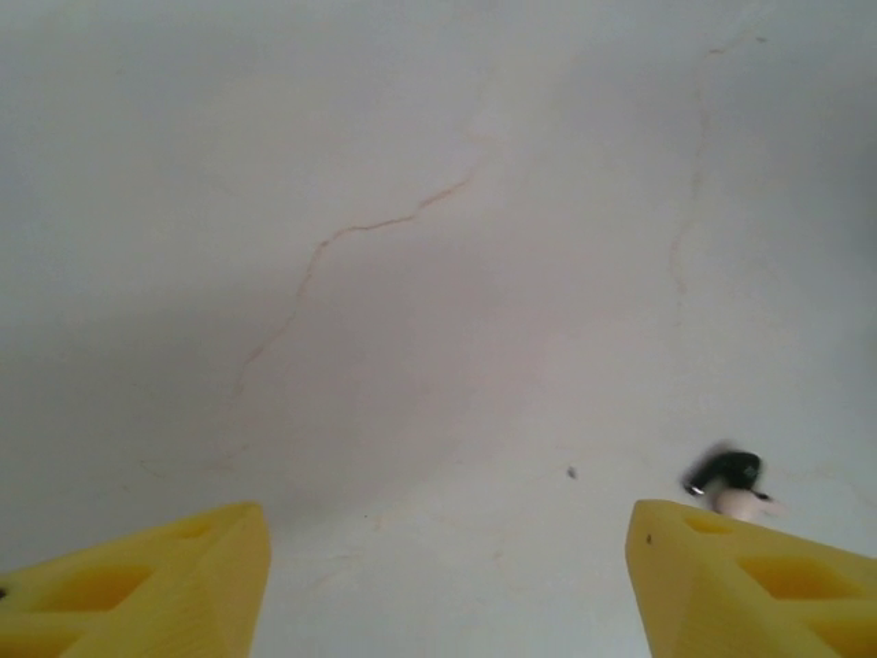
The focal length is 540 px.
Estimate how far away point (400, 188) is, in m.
0.222
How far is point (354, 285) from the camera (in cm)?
20.3
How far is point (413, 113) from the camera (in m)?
0.237
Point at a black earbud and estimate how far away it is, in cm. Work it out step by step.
Position in the image: (737, 466)
Opposite edges: (690, 476), (759, 467)
Size in pixels = √((759 − 690)² + (476 − 467)²) = 70 px
Actual size ≈ 2.7 cm
Distance from the camera = focal length × actual size / size in pixels = 540 × 2.7 / 70 = 20.8 cm
